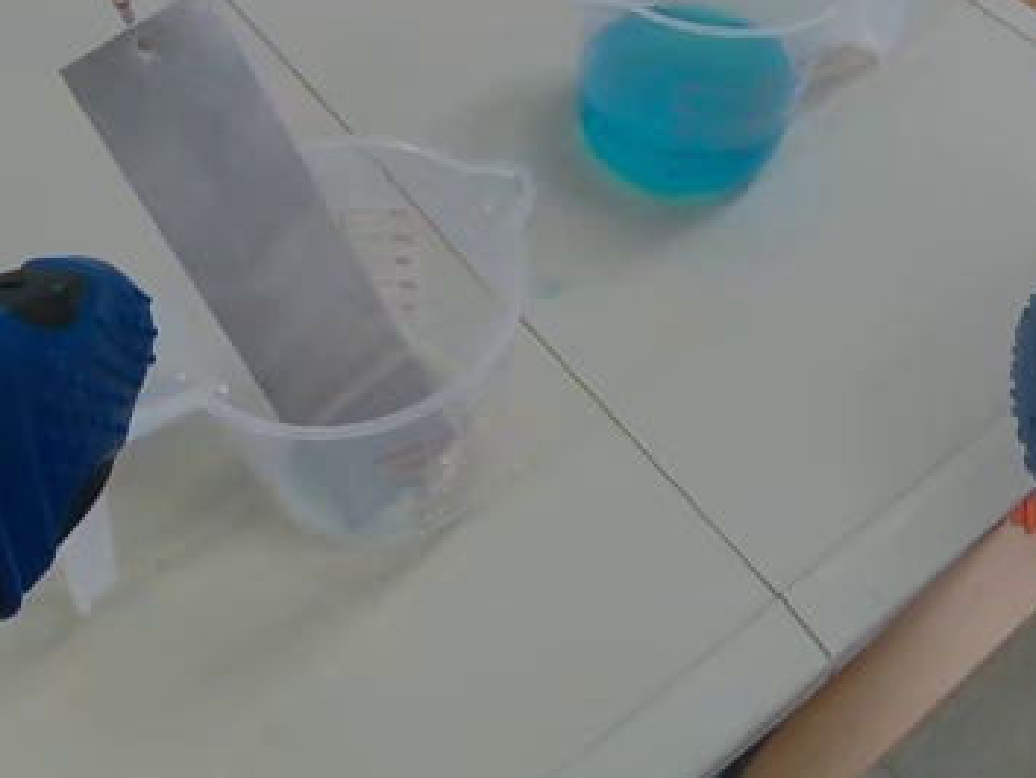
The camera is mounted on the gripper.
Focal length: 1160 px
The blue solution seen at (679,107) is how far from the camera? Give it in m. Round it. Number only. 0.38
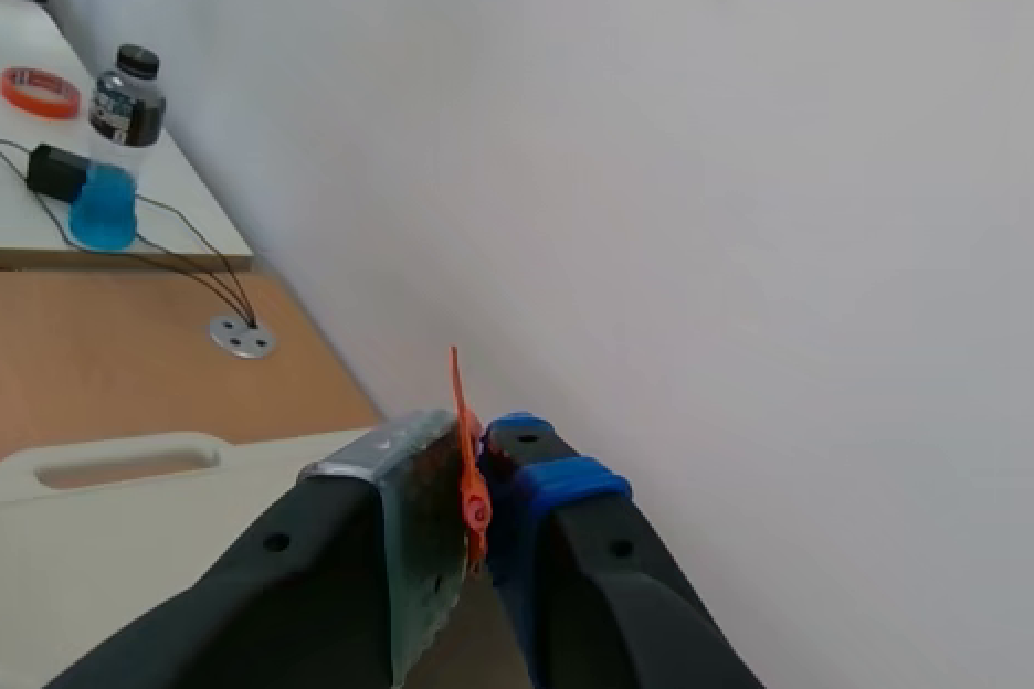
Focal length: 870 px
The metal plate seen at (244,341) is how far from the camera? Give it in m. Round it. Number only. 0.99
